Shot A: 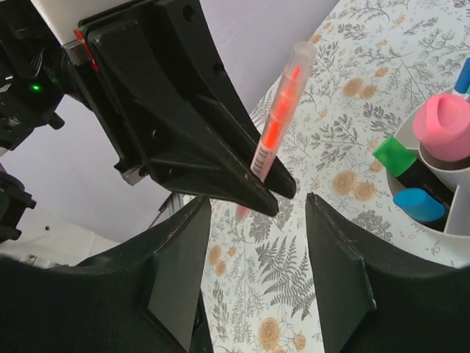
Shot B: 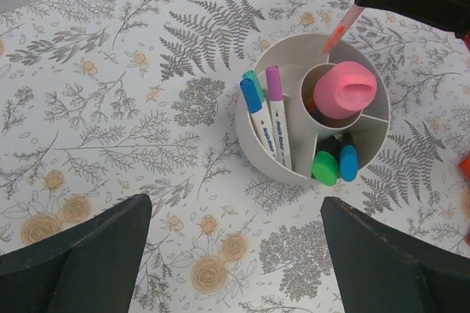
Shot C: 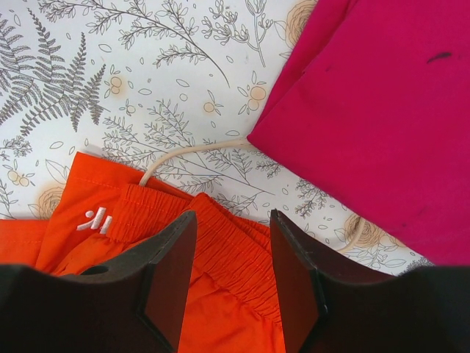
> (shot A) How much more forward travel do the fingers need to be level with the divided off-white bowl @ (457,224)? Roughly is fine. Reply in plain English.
4cm or so.
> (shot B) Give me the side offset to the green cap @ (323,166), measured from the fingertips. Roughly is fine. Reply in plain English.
Best guess: 8cm right.
